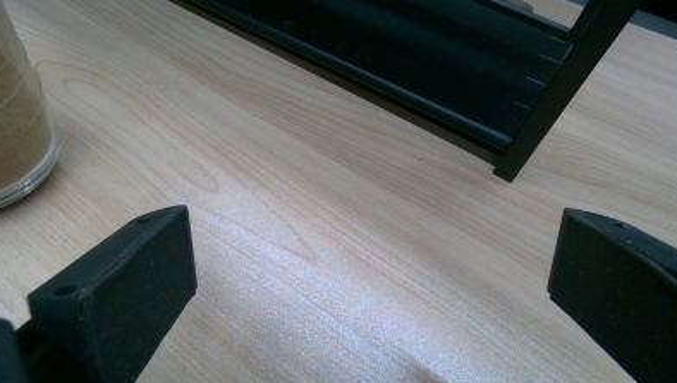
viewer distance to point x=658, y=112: 34 cm
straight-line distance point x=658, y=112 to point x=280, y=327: 39 cm
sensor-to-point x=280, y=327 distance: 16 cm
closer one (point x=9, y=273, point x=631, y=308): point x=631, y=308
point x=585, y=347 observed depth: 17 cm
